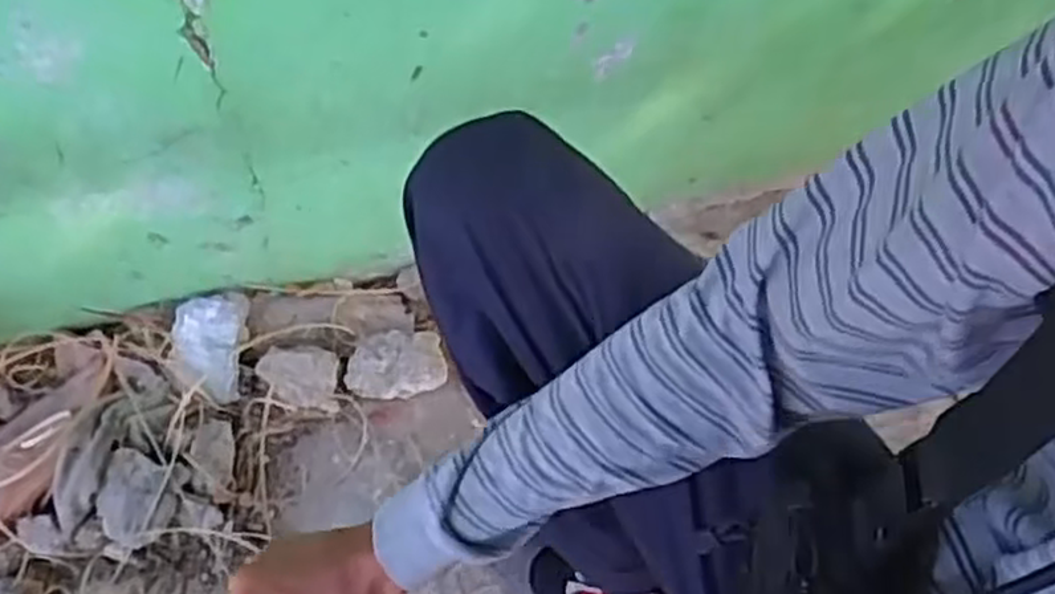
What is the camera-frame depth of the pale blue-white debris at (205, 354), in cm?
99.5
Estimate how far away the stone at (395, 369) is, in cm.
99.3
